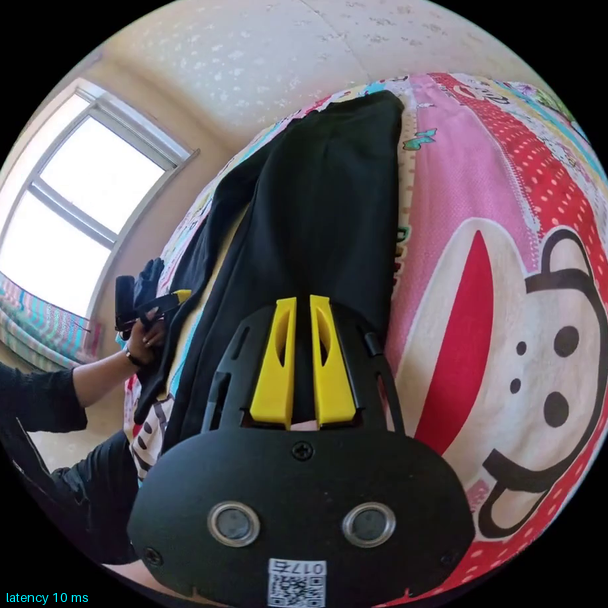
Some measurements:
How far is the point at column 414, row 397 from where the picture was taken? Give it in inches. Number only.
3.7
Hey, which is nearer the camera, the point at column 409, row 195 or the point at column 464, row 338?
point at column 464, row 338
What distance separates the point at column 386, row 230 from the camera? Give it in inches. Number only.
5.6
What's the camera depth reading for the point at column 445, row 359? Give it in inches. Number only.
3.6
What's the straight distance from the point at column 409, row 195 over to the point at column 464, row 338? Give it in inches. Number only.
5.7
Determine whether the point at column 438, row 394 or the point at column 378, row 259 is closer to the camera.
point at column 438, row 394
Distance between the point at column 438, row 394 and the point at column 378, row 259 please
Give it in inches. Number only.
4.1
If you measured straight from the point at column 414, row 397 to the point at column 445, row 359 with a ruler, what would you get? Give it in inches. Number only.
1.2
